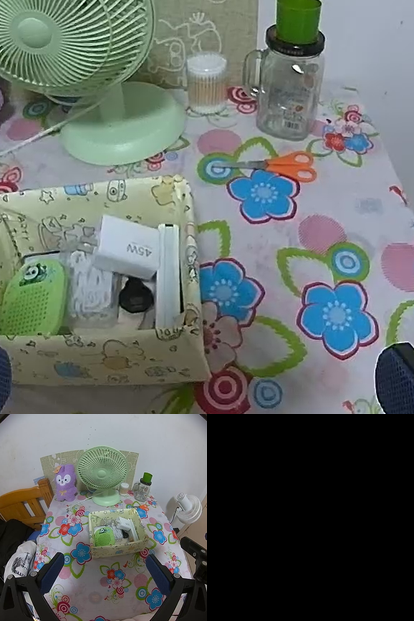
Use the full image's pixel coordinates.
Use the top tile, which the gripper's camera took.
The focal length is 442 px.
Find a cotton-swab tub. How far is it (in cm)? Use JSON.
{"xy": [207, 82], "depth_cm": 57.6}
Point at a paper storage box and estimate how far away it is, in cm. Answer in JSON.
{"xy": [82, 362], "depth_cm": 31.1}
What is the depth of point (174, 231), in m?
0.41
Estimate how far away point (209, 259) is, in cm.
45.4
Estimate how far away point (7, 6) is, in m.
0.35
